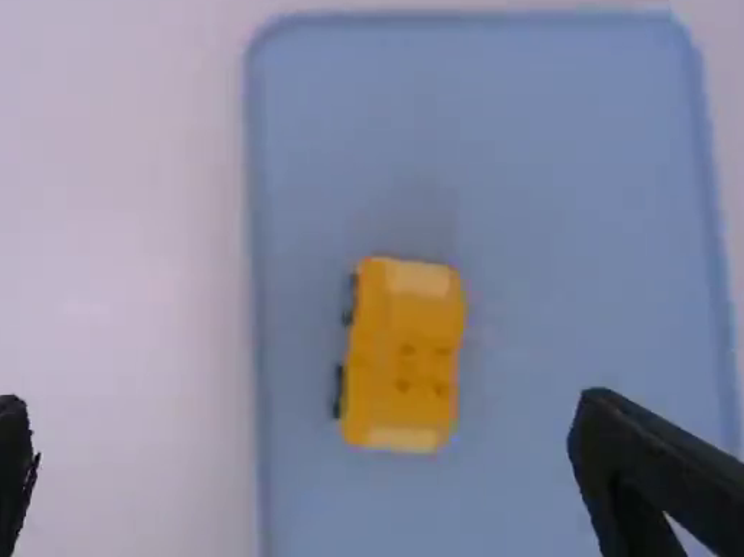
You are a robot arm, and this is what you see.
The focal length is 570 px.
left/right distance from the fingertips to the blue tray @ (x=558, y=123)
Give it in m.
Probably 0.152 m right.

Do you know how far the fingertips are from the yellow taxi @ (x=401, y=358)? Give it in m.
The fingertips are 0.178 m from the yellow taxi @ (x=401, y=358).

Approach-axis distance from fingertips to the blue tray @ (x=558, y=123), please. Give it in m.
Around 0.258 m to go.

